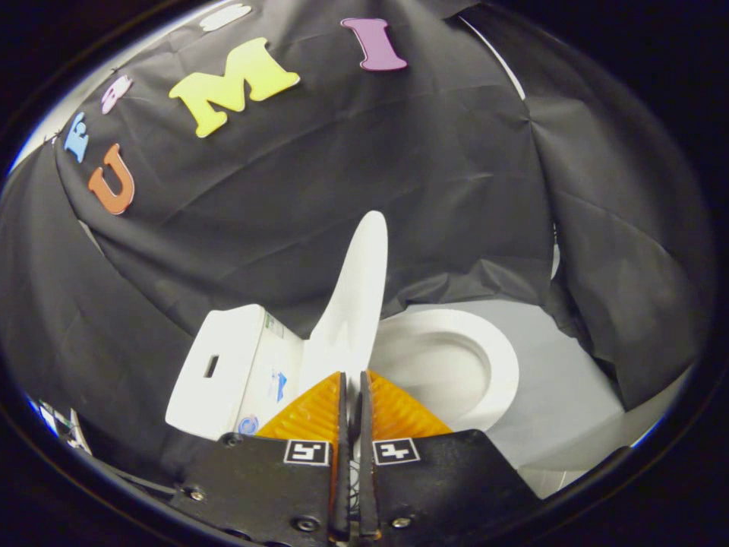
> Quick one: depth of the spot at <482, 186>?
[1] 78.6 cm
[2] 19.0 cm
[3] 9.3 cm
[4] 38.7 cm
[1]
> Where along the depth axis is the spot at <465, 134>, counting from the camera?
[1] 27.4 cm
[2] 42.7 cm
[3] 17.6 cm
[4] 66.6 cm
[4]
> The spot at <291, 295> farther than the spot at <459, 134> by?
[1] 249.2 cm
[2] 48.6 cm
[3] 144.5 cm
[4] 83.8 cm
[2]
> How far from the camera would you say the spot at <171, 277> is?
[1] 95.4 cm
[2] 61.7 cm
[1]
